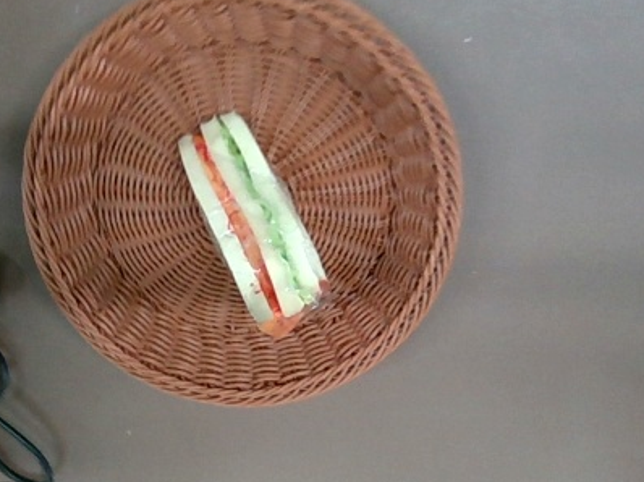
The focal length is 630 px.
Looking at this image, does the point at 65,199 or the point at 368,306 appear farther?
the point at 368,306

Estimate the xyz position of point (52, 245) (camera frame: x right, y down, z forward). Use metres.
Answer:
(-0.188, 0.002, 0.422)

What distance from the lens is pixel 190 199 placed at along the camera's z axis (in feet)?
1.478

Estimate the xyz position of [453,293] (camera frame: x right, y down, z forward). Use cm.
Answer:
(10.2, 4.2, 50.6)

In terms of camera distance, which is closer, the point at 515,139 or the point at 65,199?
the point at 65,199

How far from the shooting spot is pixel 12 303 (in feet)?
1.585

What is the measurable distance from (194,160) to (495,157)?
0.218m

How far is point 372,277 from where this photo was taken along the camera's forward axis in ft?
1.571

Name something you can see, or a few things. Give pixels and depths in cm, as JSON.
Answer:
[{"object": "sandwich", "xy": [251, 222], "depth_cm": 38.5}, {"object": "basket", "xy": [94, 186], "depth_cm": 45.1}]

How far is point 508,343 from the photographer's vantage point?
1.710ft

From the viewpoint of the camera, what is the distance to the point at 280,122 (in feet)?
1.438

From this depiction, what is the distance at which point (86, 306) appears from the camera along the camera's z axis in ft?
1.436

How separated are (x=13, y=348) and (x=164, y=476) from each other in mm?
175

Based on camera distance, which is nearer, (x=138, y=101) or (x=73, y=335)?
(x=138, y=101)

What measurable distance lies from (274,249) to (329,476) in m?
0.272

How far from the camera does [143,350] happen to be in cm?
45.6

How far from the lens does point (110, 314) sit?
0.451m

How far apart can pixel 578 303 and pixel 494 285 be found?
6.9 cm
